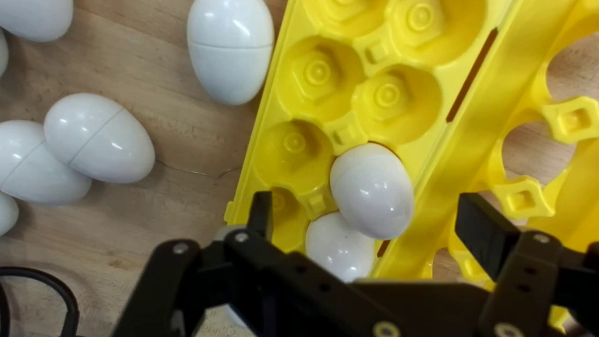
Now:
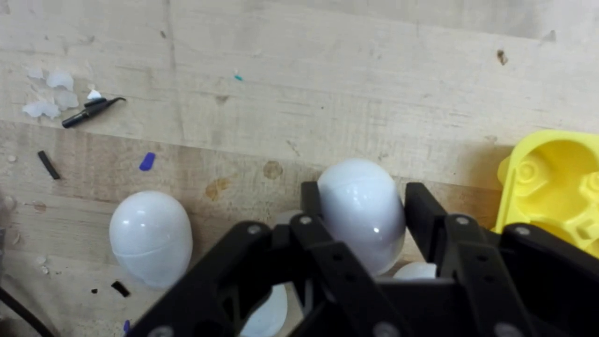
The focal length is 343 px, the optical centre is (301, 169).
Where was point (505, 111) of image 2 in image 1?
out of view
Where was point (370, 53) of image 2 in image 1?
out of view
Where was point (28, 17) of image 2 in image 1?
out of view
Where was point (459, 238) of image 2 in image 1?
on the gripper
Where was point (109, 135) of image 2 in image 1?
out of view
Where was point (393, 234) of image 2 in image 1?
moved
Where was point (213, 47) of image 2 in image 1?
out of view
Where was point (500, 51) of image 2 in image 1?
out of view
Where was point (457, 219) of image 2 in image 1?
on the gripper
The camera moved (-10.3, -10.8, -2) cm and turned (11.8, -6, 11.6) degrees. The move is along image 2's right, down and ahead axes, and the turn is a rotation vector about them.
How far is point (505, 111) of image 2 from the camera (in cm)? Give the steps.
Match in image 1: out of view, so can't triangulate
Estimated depth: about 21.0 cm
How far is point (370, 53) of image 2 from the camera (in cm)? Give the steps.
Match in image 1: out of view, so can't triangulate
Estimated depth: about 20.6 cm
